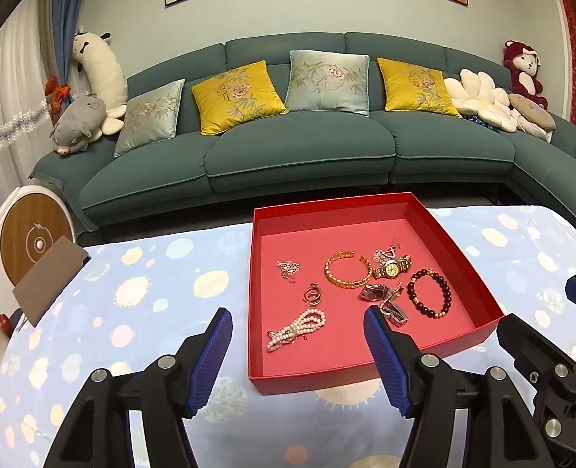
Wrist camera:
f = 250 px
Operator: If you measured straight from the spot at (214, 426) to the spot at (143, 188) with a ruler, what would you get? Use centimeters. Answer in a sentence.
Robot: The vector from the spot at (214, 426) to the spot at (143, 188) has a length of 93.5 cm.
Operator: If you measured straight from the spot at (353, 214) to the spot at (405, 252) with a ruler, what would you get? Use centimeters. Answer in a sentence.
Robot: The vector from the spot at (353, 214) to the spot at (405, 252) has a length of 9.6 cm.
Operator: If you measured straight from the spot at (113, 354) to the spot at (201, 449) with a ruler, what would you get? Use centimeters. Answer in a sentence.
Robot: The vector from the spot at (113, 354) to the spot at (201, 449) has a length of 16.8 cm.
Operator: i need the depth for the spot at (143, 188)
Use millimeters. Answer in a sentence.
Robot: Relative to the camera, the spot at (143, 188) sits at a depth of 867 mm.
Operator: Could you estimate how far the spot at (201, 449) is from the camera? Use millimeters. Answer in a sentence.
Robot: The spot at (201, 449) appears at a camera distance of 148 mm.
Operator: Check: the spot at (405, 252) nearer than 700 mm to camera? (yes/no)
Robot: Yes
